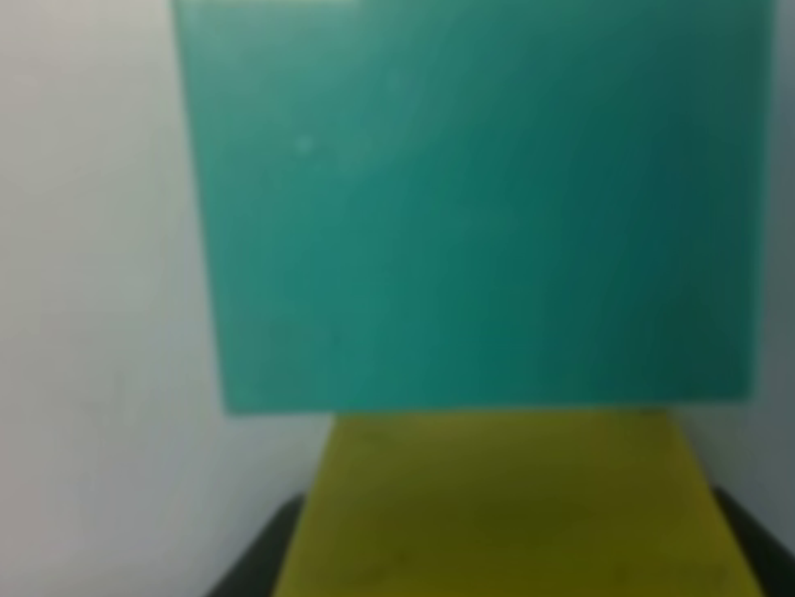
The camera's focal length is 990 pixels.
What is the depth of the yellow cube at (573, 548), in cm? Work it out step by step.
Actual size ~ 4.0 cm
Edge pixels: (290, 548), (737, 548)
Size in the image = 737 - 290 = 447 px
Distance from the camera = focal length * actual size / size in the image = 990 * 4.0 / 447 = 8.9 cm
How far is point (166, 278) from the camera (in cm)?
11.8
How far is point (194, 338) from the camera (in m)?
0.120
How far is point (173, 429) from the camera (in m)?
0.124
